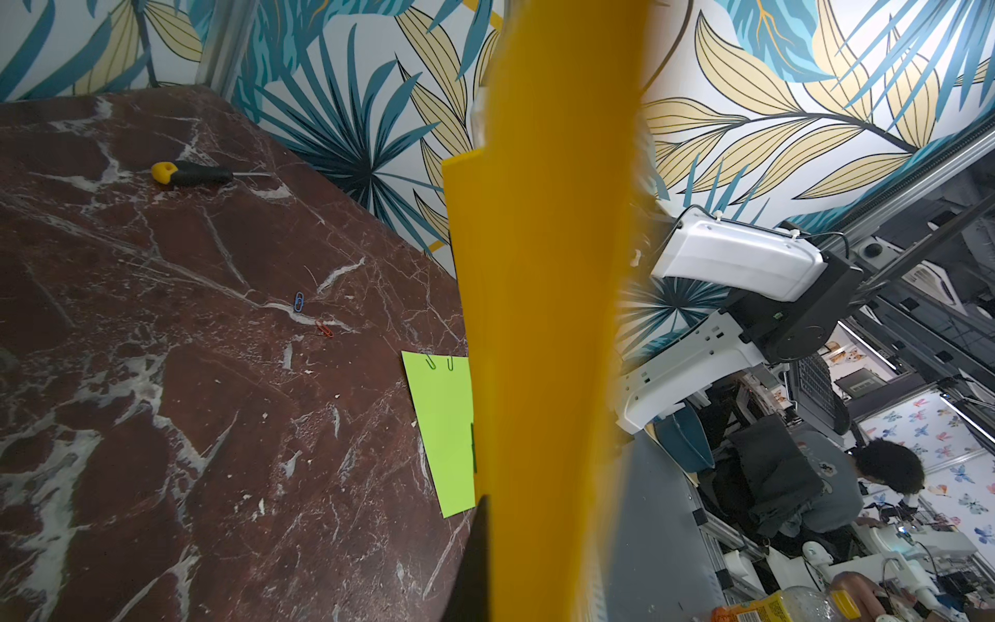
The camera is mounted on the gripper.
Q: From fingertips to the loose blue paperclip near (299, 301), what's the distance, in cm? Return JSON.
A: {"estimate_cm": 43.1}
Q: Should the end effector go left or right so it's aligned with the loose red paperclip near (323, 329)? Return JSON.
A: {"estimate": "left"}
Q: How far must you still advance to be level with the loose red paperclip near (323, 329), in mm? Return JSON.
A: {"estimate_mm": 321}
